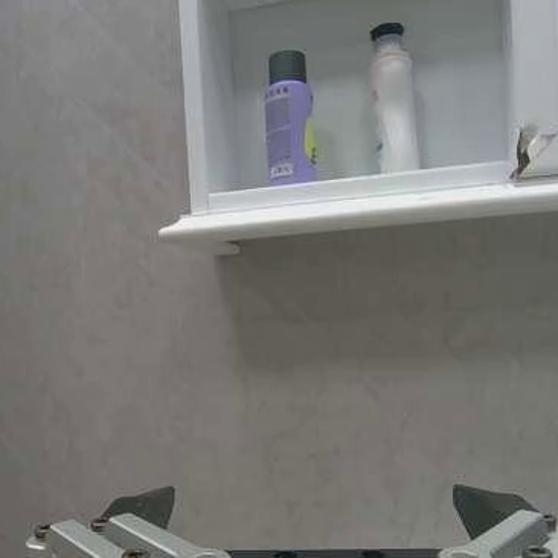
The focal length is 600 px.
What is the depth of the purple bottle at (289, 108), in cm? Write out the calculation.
Real span ≈ 11.5 cm
Edges: (286, 50), (293, 183)
Span in pixels = √((293 - 286)² + (183 - 50)²) = 133 px
Distance from the camera = focal length × real span / span in pixels = 600 × 11.5 / 133 = 51.9 cm
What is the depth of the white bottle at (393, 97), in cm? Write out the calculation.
Real span ≈ 3.5 cm
Edges: (374, 99), (413, 96)
Span in pixels = √((413 - 374)² + (99 - 96)²) = 39 px
Distance from the camera = focal length × real span / span in pixels = 600 × 3.5 / 39 = 53.8 cm
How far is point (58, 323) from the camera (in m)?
0.674
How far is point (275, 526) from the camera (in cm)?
63.2
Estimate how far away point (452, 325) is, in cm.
57.2
